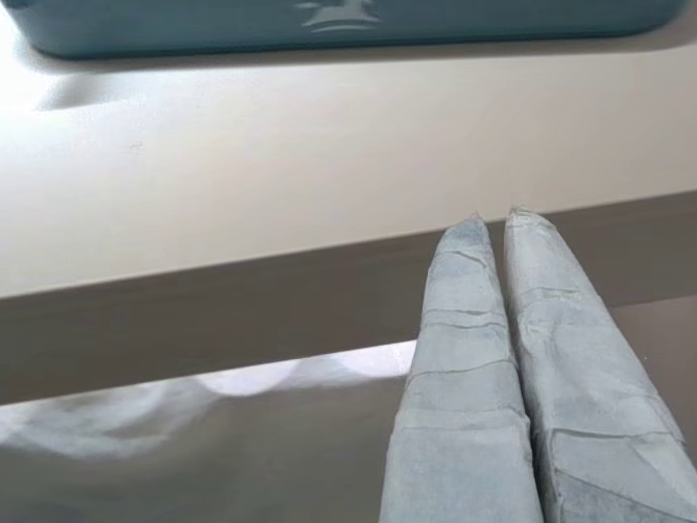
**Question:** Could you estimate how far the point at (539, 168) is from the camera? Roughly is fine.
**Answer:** Close to 0.30 meters.

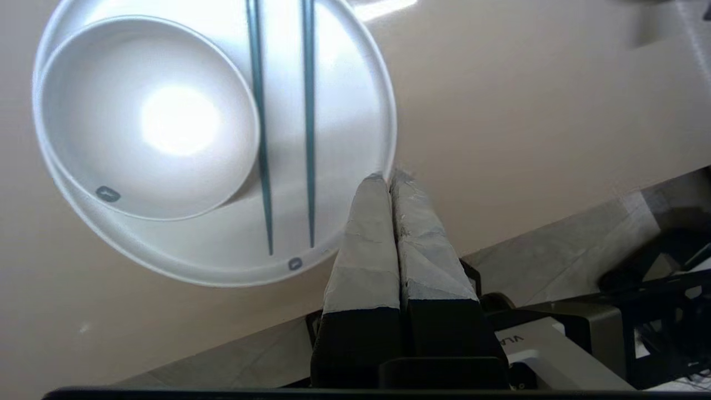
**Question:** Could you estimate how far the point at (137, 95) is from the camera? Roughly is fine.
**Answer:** Close to 0.27 meters.

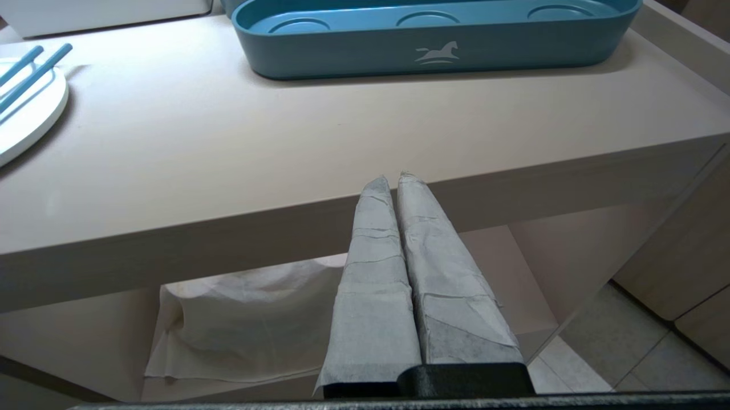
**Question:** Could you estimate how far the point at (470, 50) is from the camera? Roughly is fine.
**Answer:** Close to 0.36 meters.

